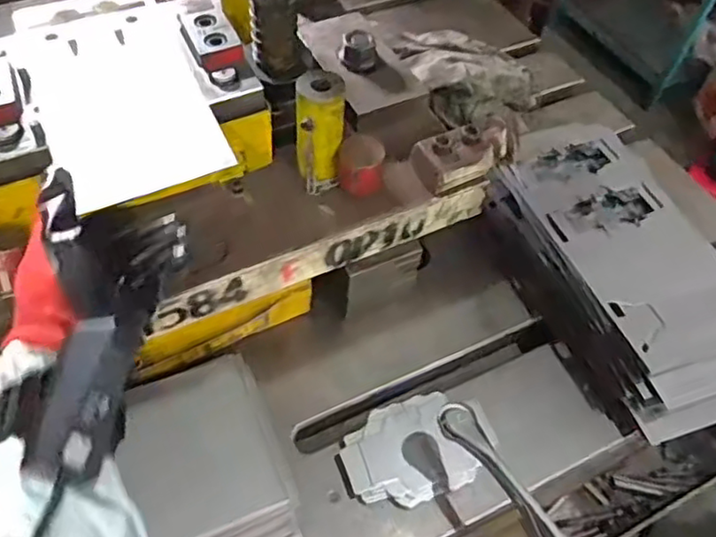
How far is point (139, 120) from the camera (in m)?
0.509
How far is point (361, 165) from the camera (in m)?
0.527
